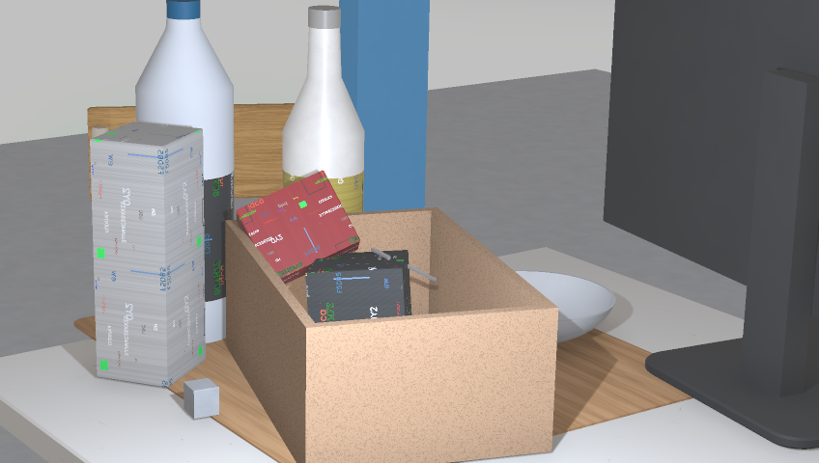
In this photo, of the block at (201, 398) and the spot at (257, 182), the one closer to the camera is the block at (201, 398).
The spot at (208, 443) sits 1.4 meters from the camera.
The z-distance from the camera to the spot at (601, 296) is 1.7 meters.
